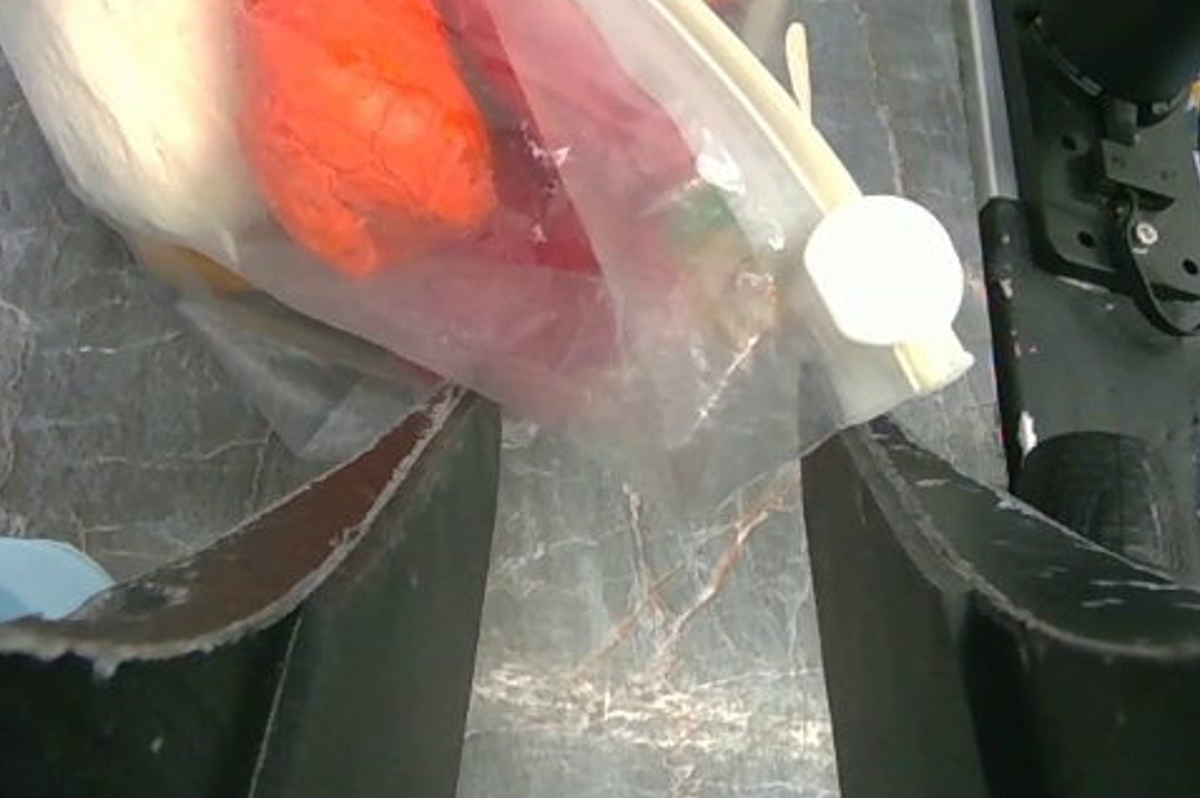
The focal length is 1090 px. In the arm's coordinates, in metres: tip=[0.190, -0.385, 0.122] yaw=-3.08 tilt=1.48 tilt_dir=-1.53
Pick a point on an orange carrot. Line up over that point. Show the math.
Orange carrot: at (362, 126)
Spot straight below the gripper: (650, 389)
Gap right in the image ≈ -0.043 m
Gap up in the image ≈ 0.028 m
Image right, in the arm's axes = (cos(yaw), sin(yaw)) = (cos(-3.08), sin(-3.08)) = (-0.998, -0.062)
Image up, in the arm's axes = (-sin(yaw), cos(yaw)) = (0.062, -0.998)
Move = gap right × image right + gap up × image up = -0.043 × (-0.998, -0.062) + 0.028 × (0.062, -0.998) = (0.045, -0.025) m
Goal = tip + move = (0.190, -0.385) + (0.045, -0.025) = (0.235, -0.410) m
Length of the move = √(0.045² + (-0.025)²) = 0.051 m
Lined up already (within 0.02 m)? 0.051 ≥ 0.02, so no
